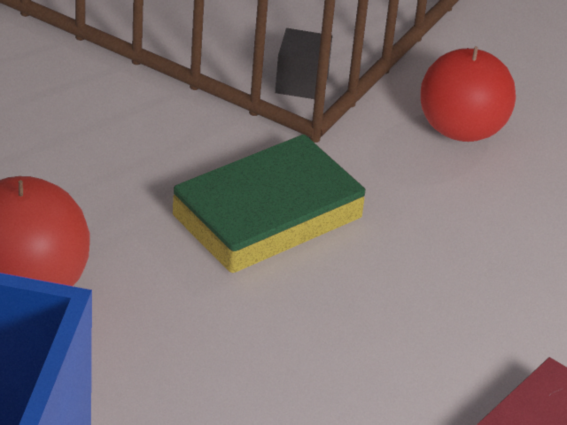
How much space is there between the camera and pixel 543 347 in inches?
44.89

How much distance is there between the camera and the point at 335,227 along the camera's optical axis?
1.21m

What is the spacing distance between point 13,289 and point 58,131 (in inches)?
14.81

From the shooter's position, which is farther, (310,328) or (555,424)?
(310,328)

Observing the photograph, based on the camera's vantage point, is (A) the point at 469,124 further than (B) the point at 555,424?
Yes

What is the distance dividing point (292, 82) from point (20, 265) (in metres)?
0.30

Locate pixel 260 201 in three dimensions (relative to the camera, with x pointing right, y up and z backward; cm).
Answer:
(-1.5, 0.7, -118.7)

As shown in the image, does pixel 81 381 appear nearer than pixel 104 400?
Yes

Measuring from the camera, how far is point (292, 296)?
1159 mm

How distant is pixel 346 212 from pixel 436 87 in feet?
0.39

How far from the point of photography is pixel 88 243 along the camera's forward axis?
1.12m

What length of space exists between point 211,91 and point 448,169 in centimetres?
17.5

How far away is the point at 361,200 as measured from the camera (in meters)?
1.21

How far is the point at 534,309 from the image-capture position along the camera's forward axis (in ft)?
3.82

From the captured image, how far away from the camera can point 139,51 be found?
1.32 m

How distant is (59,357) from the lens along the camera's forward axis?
0.87 m

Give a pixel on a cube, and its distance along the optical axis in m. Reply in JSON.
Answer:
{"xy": [299, 63], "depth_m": 1.296}

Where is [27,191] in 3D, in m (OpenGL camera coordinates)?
(-0.151, 0.012, -1.101)
